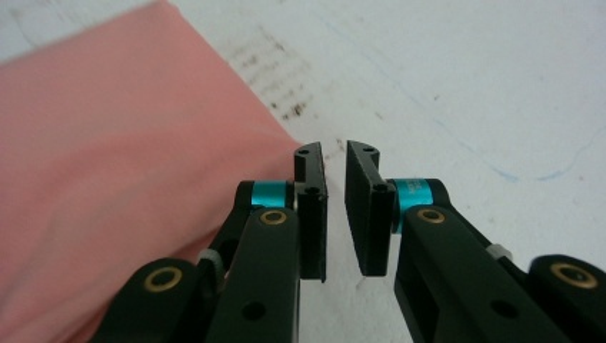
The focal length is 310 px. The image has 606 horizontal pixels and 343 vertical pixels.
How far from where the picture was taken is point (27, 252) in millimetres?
115

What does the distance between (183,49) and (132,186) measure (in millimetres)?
95

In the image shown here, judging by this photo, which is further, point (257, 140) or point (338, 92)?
point (338, 92)

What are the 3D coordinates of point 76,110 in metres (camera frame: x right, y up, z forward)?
(-0.121, 0.032, 0.164)

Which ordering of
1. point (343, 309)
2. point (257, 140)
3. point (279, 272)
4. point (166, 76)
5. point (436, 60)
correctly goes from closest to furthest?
point (279, 272)
point (343, 309)
point (257, 140)
point (166, 76)
point (436, 60)

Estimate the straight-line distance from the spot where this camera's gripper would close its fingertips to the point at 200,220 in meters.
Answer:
0.058

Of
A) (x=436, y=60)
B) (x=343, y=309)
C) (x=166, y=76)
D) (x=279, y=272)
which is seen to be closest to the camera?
(x=279, y=272)

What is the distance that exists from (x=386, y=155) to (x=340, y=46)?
0.082 meters

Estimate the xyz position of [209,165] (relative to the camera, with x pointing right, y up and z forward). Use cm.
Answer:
(-4.4, 0.3, 14.7)

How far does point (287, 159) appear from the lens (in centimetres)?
15.4

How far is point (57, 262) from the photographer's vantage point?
0.109 m

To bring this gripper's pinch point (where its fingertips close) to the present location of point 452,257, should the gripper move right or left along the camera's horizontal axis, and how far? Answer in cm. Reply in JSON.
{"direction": "right", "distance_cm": 2.0}

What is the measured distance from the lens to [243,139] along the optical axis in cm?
15.4

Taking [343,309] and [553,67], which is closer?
[343,309]

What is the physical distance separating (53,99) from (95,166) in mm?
60

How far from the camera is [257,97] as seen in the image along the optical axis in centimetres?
17.7

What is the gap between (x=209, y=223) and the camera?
0.438ft

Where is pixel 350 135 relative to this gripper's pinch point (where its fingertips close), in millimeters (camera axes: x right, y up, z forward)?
(18, 26, 59)

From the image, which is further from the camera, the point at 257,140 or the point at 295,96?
the point at 295,96

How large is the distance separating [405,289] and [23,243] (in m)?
0.138

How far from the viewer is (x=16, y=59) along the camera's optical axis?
0.590 feet

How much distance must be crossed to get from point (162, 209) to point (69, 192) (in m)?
0.042

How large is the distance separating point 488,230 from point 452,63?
110mm

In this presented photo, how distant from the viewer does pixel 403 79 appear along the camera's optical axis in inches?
7.52

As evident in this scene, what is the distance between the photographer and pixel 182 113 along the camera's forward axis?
16.6 centimetres

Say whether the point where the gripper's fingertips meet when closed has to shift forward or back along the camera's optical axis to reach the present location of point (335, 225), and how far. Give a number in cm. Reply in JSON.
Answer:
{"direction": "forward", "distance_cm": 3.6}

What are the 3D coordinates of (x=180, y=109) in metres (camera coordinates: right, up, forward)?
(-0.066, 0.033, 0.167)
